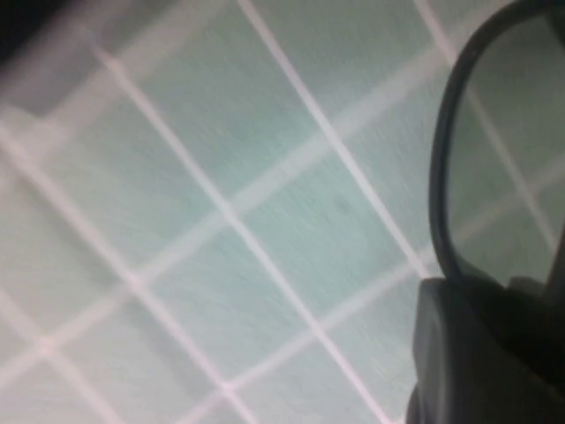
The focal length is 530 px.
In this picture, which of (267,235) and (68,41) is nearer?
(68,41)

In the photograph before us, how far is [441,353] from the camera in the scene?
0.394ft

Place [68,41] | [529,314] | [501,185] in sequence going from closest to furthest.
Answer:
[529,314] → [68,41] → [501,185]

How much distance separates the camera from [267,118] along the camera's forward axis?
0.153 metres

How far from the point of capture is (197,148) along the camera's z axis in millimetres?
154

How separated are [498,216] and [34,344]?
153 mm

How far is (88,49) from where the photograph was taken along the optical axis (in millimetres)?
144

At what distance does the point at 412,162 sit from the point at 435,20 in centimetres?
3.9

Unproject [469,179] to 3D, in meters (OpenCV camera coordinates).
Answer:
(0.059, -0.012, 0.162)

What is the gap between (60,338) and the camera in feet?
0.569

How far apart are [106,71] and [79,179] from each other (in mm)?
32

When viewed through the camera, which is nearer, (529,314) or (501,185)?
(529,314)

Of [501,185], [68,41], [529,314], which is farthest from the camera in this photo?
[501,185]

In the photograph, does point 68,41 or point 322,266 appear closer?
point 68,41

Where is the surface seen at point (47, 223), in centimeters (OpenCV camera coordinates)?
(-6.8, 0.2, 16.0)

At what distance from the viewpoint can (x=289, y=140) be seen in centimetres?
15.5

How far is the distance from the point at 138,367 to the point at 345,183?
0.092 m

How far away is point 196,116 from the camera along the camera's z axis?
15.1 cm

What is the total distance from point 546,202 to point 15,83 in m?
0.159

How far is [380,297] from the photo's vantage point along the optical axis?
0.569 feet

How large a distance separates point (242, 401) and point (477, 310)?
0.354ft

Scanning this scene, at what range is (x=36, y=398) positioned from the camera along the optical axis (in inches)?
7.10

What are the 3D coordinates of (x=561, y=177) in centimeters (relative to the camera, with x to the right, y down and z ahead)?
(8.7, -1.2, 16.3)
